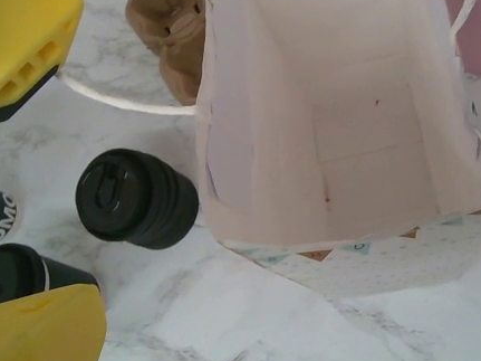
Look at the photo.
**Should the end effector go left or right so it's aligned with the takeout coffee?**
My answer: left.

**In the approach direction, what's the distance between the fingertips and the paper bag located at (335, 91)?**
Something like 366 millimetres.

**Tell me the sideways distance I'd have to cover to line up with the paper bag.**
It comes to 31 millimetres to the right.

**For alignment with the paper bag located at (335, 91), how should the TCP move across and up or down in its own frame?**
It's 31 millimetres to the right and 73 millimetres down.

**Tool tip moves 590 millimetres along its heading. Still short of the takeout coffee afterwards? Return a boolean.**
False

